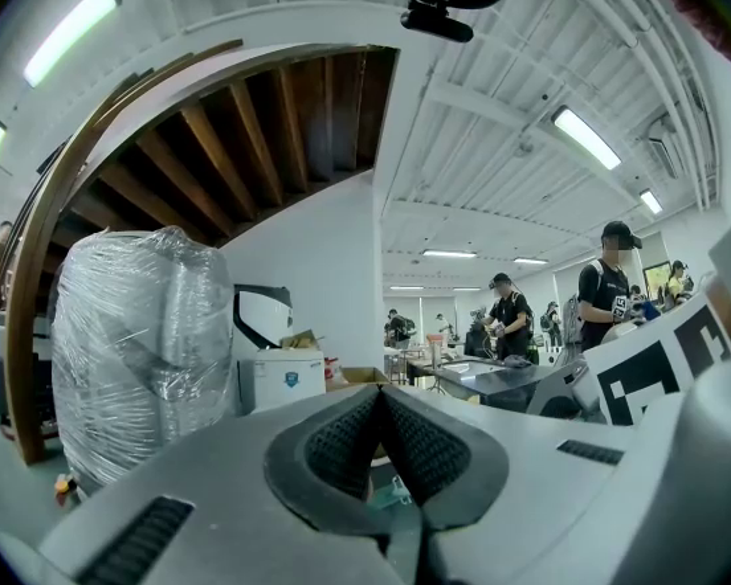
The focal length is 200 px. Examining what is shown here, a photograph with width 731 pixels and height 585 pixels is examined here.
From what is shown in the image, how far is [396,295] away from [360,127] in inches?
162.88

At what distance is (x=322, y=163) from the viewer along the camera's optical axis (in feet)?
6.69

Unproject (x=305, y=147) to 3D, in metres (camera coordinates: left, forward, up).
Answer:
(0.646, 1.790, 1.512)

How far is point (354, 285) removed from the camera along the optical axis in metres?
2.19

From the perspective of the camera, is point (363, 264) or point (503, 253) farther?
point (503, 253)

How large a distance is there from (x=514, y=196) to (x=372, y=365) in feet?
12.55

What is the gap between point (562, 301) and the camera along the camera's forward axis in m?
5.18

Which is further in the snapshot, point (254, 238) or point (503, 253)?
point (503, 253)

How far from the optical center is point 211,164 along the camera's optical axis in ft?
3.95

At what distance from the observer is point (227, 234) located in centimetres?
199.1

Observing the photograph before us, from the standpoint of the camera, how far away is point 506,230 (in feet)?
13.38

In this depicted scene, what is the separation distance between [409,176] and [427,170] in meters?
0.29

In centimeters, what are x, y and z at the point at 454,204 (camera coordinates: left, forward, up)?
(-168.8, 341.4, 168.3)

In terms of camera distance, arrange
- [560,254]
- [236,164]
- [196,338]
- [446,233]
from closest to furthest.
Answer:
[196,338] → [236,164] → [446,233] → [560,254]

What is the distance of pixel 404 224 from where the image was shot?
4056mm

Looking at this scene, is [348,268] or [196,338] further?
[348,268]

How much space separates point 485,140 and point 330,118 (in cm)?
196.2

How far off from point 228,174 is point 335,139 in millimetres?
1189

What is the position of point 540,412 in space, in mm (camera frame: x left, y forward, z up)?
(-187, 153, -131)

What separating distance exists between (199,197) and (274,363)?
1605 millimetres

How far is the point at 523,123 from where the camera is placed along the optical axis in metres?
1.40

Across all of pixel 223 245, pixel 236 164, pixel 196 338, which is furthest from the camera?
pixel 223 245

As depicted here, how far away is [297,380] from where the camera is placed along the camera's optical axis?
3.554 ft
